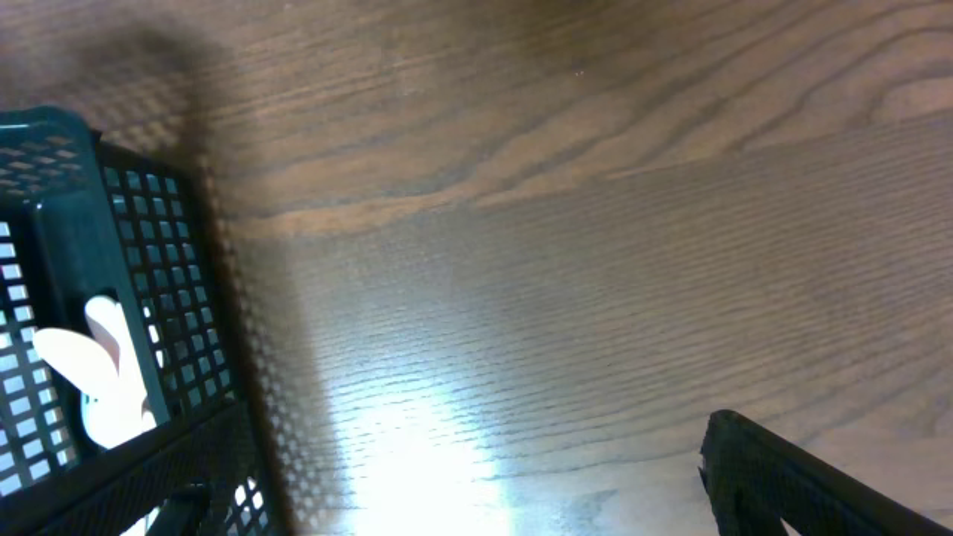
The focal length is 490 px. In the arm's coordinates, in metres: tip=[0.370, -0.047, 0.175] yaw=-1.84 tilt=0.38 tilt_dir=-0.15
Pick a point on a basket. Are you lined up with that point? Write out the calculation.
Basket: pixel (100, 222)
Going straight down, the gripper lands at: (488, 308)
Gap right in the image ≈ -0.161 m
Gap up in the image ≈ 0.046 m
Image right, in the arm's axes = (cos(yaw), sin(yaw)) = (cos(-1.84), sin(-1.84)) = (-0.266, -0.964)
Image up, in the arm's axes = (-sin(yaw), cos(yaw)) = (0.964, -0.266)
Move = gap right * image right + gap up * image up = -0.161 * (-0.266, -0.964) + 0.046 * (0.964, -0.266) = (0.087, 0.143) m
Target = tip + move = (0.370, -0.047) + (0.087, 0.143) = (0.457, 0.096) m
Distance to move = sqrt(0.087^2 + 0.143^2) = 0.167 m
Lined up (within 0.02 m)? 0.167 >= 0.02, so no
